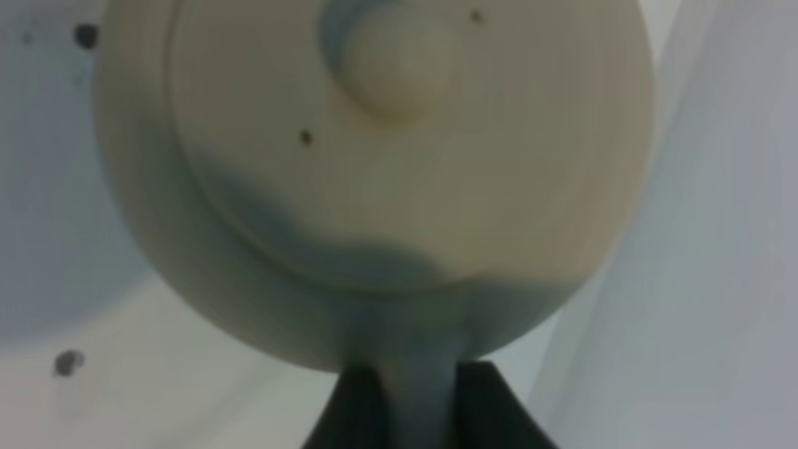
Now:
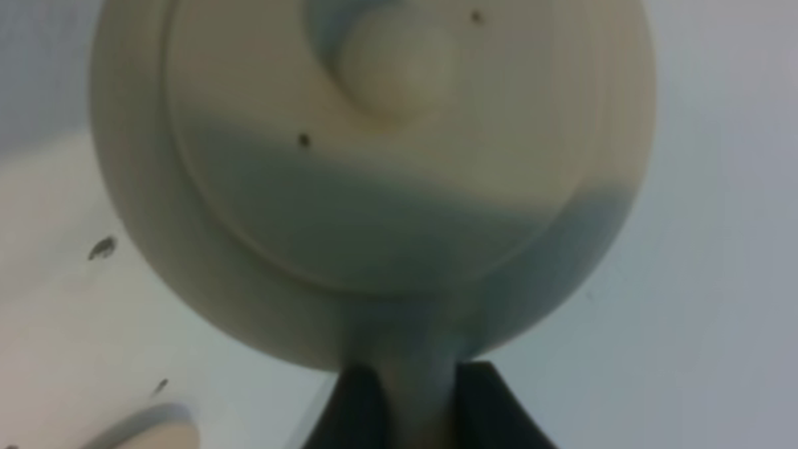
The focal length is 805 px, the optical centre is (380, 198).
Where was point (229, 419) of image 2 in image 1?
hidden
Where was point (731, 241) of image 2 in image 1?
out of view
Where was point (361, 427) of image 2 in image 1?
on the gripper
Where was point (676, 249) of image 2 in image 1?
out of view
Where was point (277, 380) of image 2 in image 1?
hidden
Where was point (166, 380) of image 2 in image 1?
hidden
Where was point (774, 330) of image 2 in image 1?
out of view
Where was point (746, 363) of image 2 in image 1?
out of view
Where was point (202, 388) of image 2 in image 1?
hidden
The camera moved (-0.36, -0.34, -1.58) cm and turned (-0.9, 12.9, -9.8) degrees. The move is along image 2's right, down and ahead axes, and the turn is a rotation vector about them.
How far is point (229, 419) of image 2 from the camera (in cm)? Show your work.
Match in image 1: hidden, so can't triangulate
Depth ≈ 41.4 cm
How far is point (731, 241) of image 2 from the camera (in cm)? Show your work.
Match in image 1: out of view, so can't triangulate
Depth ≈ 45.2 cm
